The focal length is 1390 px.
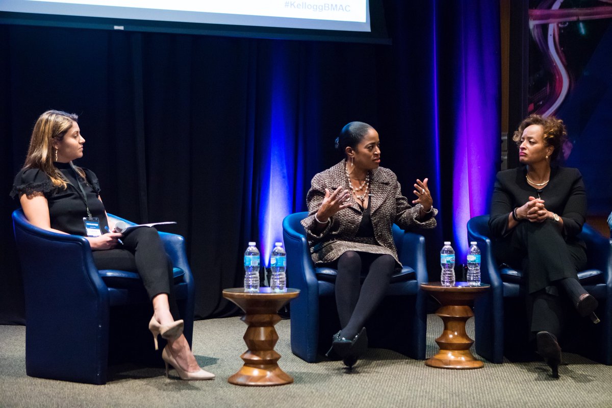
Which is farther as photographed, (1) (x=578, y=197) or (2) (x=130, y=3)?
(2) (x=130, y=3)

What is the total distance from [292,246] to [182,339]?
1266mm

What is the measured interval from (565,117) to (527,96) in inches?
12.2

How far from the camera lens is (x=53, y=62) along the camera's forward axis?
8.22 meters

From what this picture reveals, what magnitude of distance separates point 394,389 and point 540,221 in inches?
54.1

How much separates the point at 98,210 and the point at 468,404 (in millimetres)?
2142

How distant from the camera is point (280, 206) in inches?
365

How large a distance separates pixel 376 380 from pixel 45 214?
152 cm

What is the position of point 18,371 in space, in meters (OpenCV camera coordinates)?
(-1.22, 0.71, 5.91)

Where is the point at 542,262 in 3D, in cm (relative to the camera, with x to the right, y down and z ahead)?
(103, 25, 606)

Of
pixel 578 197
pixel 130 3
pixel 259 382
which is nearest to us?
pixel 259 382

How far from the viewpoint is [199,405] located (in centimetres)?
474

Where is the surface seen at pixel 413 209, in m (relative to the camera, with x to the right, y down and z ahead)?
(0.53, 0.03, 6.87)

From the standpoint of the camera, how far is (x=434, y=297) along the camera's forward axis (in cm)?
629

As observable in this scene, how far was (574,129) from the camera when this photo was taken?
9602mm

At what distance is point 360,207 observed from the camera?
268 inches

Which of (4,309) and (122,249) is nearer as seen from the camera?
(122,249)

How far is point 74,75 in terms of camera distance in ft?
27.2

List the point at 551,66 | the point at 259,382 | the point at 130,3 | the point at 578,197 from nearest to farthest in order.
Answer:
the point at 259,382 → the point at 578,197 → the point at 130,3 → the point at 551,66

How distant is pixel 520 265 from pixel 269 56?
10.2 ft

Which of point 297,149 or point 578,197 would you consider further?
point 297,149

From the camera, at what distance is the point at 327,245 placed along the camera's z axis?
6590 mm

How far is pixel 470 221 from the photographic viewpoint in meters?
7.28
